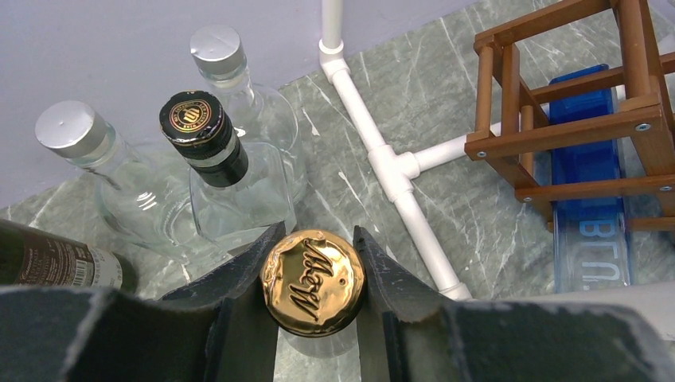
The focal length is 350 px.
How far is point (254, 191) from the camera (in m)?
0.21
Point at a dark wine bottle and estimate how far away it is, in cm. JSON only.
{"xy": [45, 259], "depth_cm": 26.5}
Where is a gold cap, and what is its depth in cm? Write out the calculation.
Position in the image: (313, 276)
Edge pixels: (303, 231), (325, 335)
Apparent span = √((325 − 303)² + (335 − 231)²) = 106 px
Actual span ≈ 2.9 cm
Depth = focal length × actual span ÷ apparent span = 350 × 2.9 ÷ 106 = 9.6 cm
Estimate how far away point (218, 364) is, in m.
0.06
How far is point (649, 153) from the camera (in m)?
0.26
